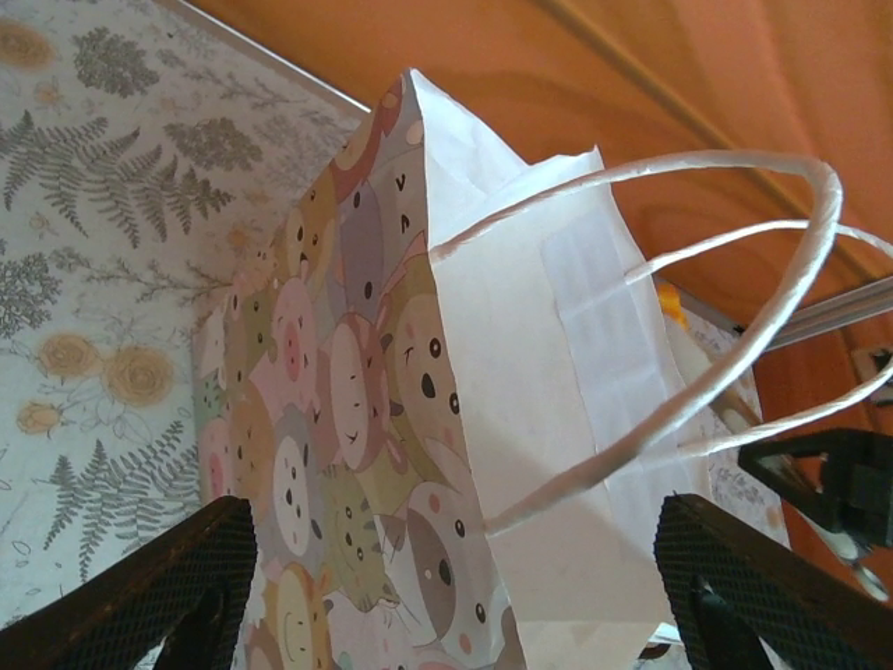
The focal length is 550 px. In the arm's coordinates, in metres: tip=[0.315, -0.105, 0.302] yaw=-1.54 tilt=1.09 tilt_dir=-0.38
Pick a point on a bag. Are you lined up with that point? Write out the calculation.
Bag: pixel (441, 341)
Where the gripper would land if lowered vertically: (143, 587)
Error right in the image ≈ 0.016 m
Error up in the image ≈ 0.051 m
Image right, in the arm's axes = (cos(yaw), sin(yaw)) = (cos(-1.54), sin(-1.54)) = (0.031, -1.000)
Image up, in the arm's axes = (-sin(yaw), cos(yaw)) = (1.000, 0.031)
Move = error right · image right + error up · image up = 0.016 · (0.031, -1.000) + 0.051 · (1.000, 0.031) = (0.051, -0.014) m
Goal = tip + move = (0.315, -0.105) + (0.051, -0.014) = (0.366, -0.119) m
Distance to move = √(0.051² + (-0.014)²) = 0.053 m
Lined up (within 0.02 m)? 0.053 ≥ 0.02, so no
